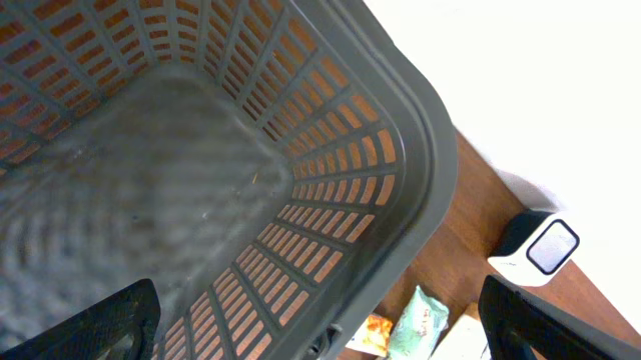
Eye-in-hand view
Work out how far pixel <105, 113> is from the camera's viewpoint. 14.6 inches.
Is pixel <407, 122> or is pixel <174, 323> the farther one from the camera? Pixel <174, 323>.
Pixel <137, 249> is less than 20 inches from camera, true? Yes.
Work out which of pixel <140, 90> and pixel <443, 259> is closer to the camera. Pixel <140, 90>.
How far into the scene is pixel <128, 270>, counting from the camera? 14.6 inches.
